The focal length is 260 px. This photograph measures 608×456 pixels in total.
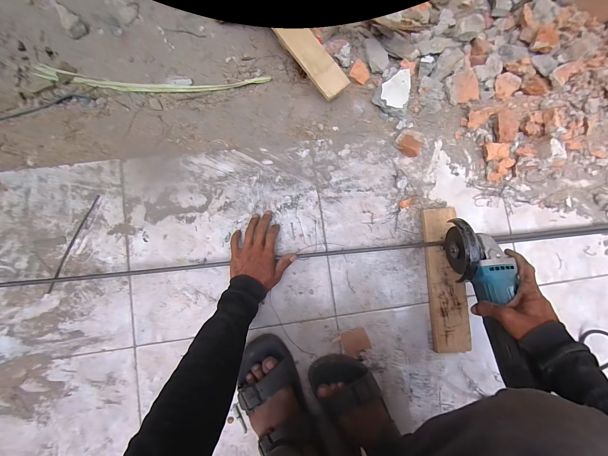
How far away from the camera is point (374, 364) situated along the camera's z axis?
0.510 m

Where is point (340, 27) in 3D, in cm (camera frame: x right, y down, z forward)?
(8.9, -49.4, 62.8)

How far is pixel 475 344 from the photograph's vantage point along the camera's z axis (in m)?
0.511

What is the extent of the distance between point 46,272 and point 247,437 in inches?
19.79

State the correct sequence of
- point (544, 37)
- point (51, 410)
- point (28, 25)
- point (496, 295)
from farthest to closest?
point (28, 25) → point (544, 37) → point (51, 410) → point (496, 295)

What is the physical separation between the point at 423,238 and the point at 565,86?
1.494ft

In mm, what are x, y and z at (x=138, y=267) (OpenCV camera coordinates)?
(-335, 81, 517)

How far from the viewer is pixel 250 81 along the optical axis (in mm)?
608

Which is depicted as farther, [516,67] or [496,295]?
[516,67]

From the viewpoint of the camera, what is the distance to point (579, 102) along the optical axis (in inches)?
21.56

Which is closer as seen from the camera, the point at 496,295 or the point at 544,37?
the point at 496,295

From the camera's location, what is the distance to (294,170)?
21.39 inches

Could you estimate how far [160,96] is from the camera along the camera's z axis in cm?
59.3

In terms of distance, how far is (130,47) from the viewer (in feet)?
2.006

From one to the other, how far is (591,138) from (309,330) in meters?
0.743

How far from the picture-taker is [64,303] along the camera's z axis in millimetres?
497

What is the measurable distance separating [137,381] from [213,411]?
0.298m

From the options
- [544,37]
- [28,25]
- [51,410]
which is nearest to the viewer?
[51,410]

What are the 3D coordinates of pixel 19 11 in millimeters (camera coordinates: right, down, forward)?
(-674, -514, 605)

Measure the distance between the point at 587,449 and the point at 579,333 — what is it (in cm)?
54.3

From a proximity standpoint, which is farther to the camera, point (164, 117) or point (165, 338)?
point (164, 117)

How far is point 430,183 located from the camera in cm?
55.0

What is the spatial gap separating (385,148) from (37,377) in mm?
820
